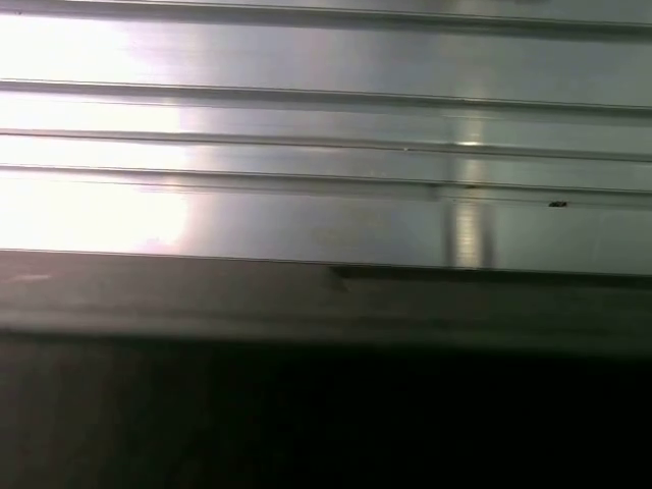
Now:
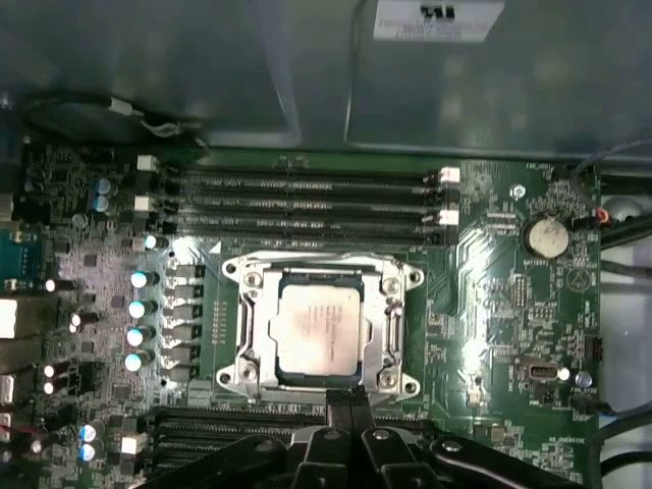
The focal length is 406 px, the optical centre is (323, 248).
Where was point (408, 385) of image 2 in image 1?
out of view
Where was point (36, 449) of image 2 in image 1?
out of view
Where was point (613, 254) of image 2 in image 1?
out of view
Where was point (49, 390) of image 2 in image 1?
out of view
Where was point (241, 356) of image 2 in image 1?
out of view
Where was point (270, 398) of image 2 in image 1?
out of view
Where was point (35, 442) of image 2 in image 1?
out of view
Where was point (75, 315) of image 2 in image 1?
out of view
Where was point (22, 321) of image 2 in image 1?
out of view
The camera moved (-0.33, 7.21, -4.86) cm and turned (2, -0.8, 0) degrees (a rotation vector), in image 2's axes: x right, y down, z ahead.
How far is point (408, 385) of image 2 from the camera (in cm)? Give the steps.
Same point in image 1: out of view, so can't triangulate
Depth by eye ≈ 20.6 cm
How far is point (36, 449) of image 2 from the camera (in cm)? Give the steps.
Same point in image 1: out of view, so can't triangulate
Depth by eye ≈ 19.3 cm
